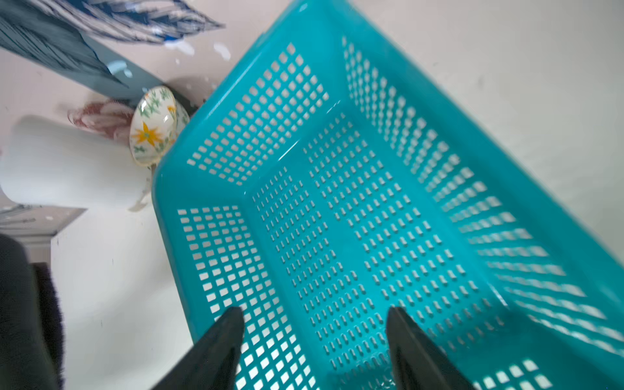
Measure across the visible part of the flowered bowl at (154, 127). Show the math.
Real size ≈ 11.2 cm
Opposite edges: (133, 156), (174, 96)
Size in the image = √((174 − 133)² + (156 − 96)²) = 73 px
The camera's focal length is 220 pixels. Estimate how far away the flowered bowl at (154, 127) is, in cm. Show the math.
Distance from the camera = focal length × real size ÷ size in the image = 220 × 11.2 ÷ 73 = 33.8 cm
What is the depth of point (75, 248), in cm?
50.8
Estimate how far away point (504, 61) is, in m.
0.205
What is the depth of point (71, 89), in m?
0.327
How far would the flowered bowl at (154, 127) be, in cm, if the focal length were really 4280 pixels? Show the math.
Distance from the camera = focal length × real size ÷ size in the image = 4280 × 11.2 ÷ 73 = 656.7 cm
